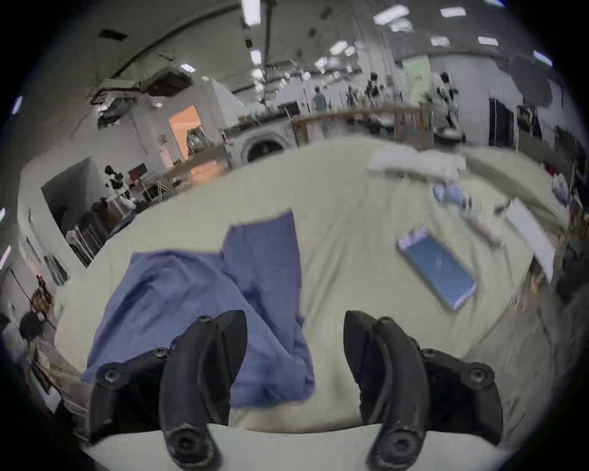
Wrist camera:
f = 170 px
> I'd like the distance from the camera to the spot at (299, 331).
Approx. 0.203 metres.
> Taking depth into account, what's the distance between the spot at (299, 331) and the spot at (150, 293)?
Approx. 0.377 metres.
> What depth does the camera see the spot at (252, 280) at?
Approx. 0.286 metres.
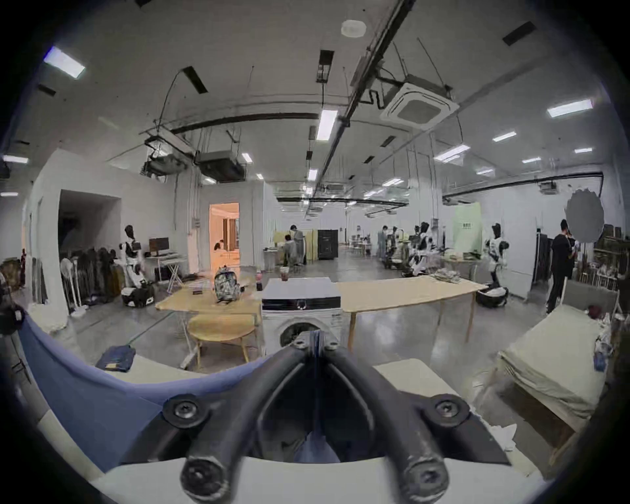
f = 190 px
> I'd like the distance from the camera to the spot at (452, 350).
Approx. 1.616 metres.
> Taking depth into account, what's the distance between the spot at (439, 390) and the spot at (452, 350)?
Approx. 1.539 metres.
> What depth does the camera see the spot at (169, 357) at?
Approx. 1.447 metres.
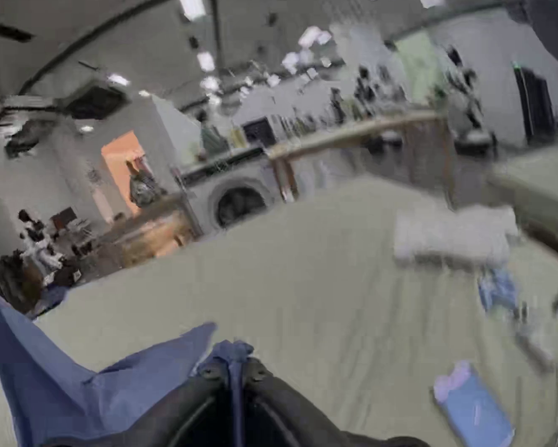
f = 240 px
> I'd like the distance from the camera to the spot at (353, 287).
Approx. 0.489 metres.
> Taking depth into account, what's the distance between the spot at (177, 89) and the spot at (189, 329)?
Approx. 8.589 metres.
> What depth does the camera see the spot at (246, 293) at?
Approx. 0.577 metres.
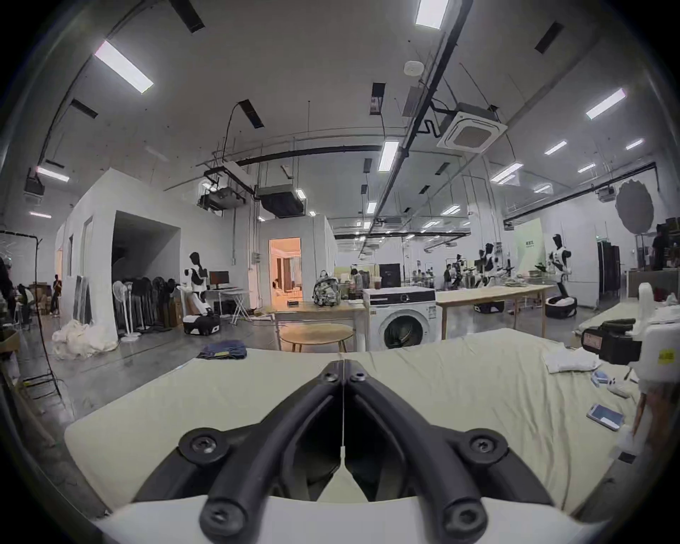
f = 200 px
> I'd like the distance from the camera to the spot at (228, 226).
Approx. 5.981 metres.
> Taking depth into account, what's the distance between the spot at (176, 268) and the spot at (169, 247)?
Approx. 0.658 metres.
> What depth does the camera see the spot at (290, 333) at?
Approx. 2.001 metres.
